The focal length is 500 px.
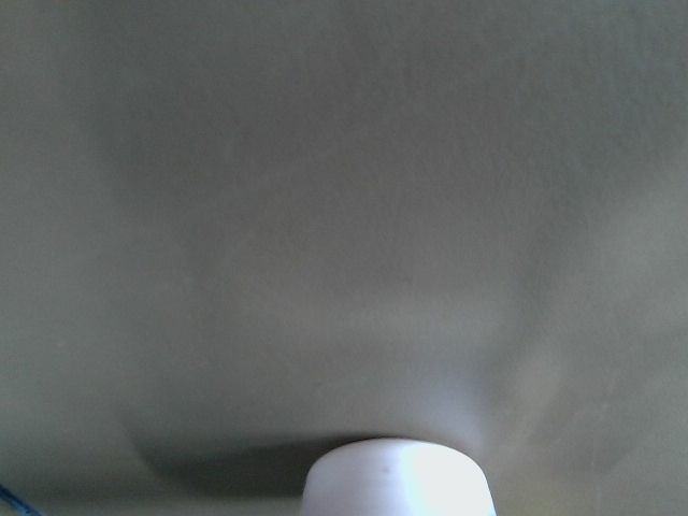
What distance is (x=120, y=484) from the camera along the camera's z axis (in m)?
0.196

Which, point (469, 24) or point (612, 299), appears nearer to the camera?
point (469, 24)

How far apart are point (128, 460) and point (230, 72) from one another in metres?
0.158

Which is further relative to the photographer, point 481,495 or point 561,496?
point 561,496

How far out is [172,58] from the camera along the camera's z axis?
0.220 feet

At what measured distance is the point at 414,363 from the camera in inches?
4.72

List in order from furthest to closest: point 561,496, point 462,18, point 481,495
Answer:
point 561,496 > point 481,495 > point 462,18

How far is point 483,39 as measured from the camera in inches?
2.48

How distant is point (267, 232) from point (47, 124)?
38mm

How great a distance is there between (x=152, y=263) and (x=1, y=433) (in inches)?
4.59

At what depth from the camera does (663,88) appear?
6.6cm

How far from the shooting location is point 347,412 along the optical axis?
140 mm

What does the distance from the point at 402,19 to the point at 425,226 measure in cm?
3.5

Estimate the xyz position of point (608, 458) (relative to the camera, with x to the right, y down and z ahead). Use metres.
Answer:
(0.082, 0.063, 0.155)

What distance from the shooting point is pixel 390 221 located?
8.7cm

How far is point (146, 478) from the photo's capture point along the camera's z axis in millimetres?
189

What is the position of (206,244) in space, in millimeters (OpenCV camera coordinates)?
(-26, -2, 93)

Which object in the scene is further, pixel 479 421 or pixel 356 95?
pixel 479 421

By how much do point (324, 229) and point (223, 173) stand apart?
0.78 inches

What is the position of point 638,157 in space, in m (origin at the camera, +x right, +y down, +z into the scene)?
(0.044, -0.015, 0.074)

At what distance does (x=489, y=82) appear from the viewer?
6.7 cm

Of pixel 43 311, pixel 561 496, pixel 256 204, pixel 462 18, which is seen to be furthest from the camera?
pixel 561 496

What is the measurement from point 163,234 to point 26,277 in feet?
0.118
